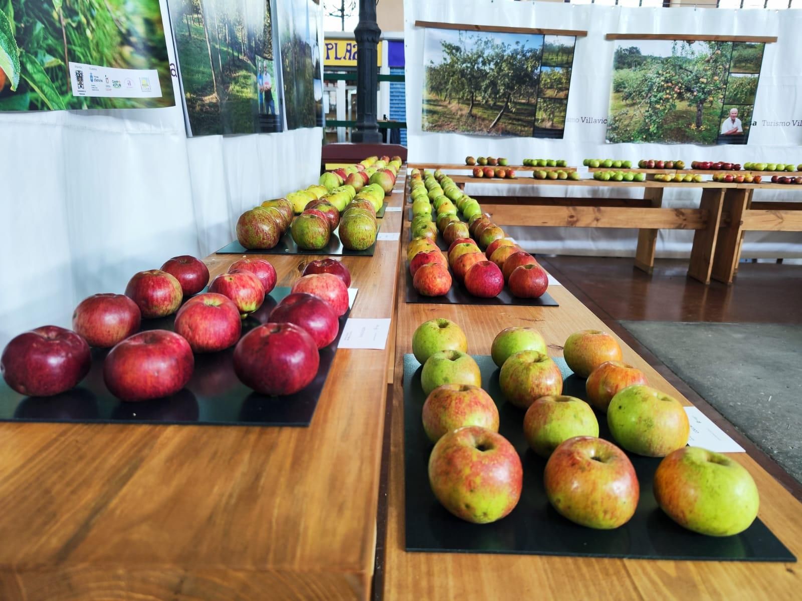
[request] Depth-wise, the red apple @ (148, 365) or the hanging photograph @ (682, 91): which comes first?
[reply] red apple
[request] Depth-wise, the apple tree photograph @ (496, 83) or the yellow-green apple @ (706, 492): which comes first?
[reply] yellow-green apple
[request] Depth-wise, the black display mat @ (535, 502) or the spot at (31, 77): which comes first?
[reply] black display mat @ (535, 502)
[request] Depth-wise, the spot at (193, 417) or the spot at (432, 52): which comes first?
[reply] spot at (193, 417)
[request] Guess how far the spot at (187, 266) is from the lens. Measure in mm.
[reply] 815
